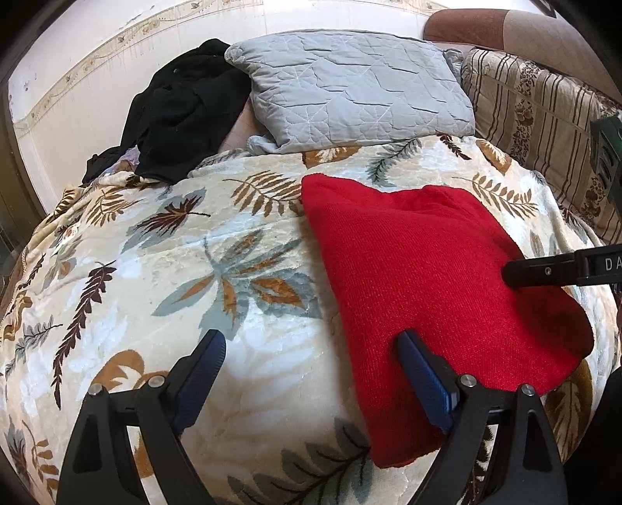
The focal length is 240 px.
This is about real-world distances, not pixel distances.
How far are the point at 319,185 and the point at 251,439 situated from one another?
0.834 ft

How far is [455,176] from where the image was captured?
34.1cm

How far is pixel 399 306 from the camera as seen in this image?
4.94 inches

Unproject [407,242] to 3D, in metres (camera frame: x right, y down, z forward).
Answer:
(0.064, -0.016, 0.148)

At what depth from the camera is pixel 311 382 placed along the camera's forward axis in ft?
0.494

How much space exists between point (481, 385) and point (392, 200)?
22.4 centimetres

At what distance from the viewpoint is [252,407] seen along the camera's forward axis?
0.453ft

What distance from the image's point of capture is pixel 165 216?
31.7 centimetres

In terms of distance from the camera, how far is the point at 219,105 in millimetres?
419

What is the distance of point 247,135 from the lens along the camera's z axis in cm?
49.1

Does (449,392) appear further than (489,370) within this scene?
No

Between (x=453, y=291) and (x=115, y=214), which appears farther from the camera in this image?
(x=115, y=214)

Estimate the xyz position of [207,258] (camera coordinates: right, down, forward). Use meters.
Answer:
(-0.114, -0.010, 0.247)

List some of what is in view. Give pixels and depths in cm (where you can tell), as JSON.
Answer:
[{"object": "grey quilted pillow", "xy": [350, 86], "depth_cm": 37.4}, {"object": "red knit garment", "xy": [428, 272], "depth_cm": 13.0}, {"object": "striped cushion", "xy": [537, 109]}, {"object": "leaf-print blanket", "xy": [194, 272], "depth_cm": 23.3}]

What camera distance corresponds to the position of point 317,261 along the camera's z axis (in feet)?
0.771

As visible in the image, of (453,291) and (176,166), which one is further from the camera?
(176,166)

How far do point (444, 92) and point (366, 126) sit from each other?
291 millimetres

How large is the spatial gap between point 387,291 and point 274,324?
97mm
